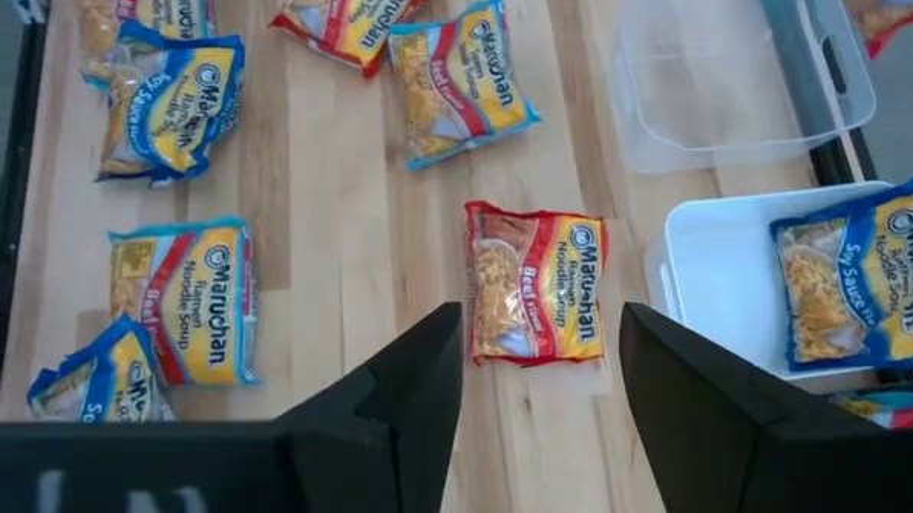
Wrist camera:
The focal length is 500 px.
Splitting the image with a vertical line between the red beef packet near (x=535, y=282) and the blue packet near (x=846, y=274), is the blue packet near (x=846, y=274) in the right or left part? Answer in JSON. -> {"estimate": "right"}
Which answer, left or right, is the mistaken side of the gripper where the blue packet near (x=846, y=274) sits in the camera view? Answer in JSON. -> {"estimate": "left"}
